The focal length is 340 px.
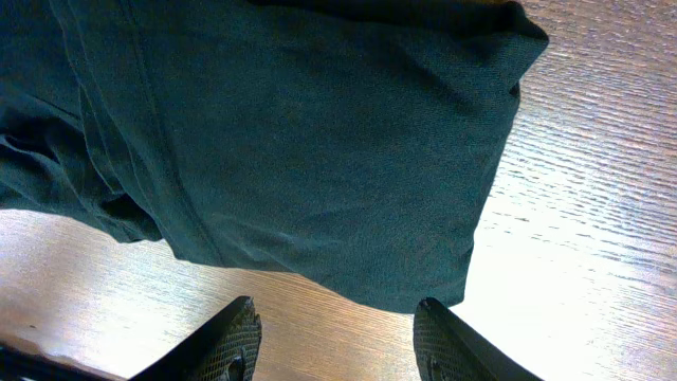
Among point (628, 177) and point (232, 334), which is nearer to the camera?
point (232, 334)

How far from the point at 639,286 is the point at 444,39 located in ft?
0.528

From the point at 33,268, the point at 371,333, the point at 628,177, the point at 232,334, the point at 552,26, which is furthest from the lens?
the point at 33,268

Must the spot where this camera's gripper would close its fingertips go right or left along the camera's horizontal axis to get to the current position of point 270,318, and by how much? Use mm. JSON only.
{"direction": "left", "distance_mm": 47}

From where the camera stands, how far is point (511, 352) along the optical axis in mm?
217

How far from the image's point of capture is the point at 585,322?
0.628ft

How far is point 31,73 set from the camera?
16.8 cm

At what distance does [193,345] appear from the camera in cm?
6.4

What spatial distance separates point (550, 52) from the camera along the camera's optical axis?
127 millimetres

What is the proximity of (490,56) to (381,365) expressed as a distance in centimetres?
22.1

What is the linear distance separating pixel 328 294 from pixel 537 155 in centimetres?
14.5

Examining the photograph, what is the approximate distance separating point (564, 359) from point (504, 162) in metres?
0.146

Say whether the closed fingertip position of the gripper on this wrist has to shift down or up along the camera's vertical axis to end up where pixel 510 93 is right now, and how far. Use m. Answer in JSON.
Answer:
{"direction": "up", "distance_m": 0.072}

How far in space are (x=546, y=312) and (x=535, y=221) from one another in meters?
0.066

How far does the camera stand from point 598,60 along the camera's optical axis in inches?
4.95

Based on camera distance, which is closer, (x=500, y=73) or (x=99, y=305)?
(x=500, y=73)

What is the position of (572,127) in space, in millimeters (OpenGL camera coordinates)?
(97, 25, -139)

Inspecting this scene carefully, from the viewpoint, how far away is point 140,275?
0.842 feet

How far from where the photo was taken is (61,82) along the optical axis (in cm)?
16.9

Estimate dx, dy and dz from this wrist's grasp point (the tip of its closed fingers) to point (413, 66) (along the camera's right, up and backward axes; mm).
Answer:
(30, 82, -37)

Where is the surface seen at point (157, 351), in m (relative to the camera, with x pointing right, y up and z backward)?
(-0.165, -0.151, -0.316)

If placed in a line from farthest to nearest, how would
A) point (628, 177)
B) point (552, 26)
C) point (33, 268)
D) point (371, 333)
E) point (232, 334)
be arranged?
1. point (33, 268)
2. point (371, 333)
3. point (628, 177)
4. point (552, 26)
5. point (232, 334)

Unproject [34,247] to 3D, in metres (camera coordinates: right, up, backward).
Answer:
(-0.236, -0.045, -0.267)

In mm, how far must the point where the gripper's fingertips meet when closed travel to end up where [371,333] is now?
157

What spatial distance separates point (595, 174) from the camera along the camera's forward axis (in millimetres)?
147

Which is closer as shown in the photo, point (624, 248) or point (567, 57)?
point (567, 57)
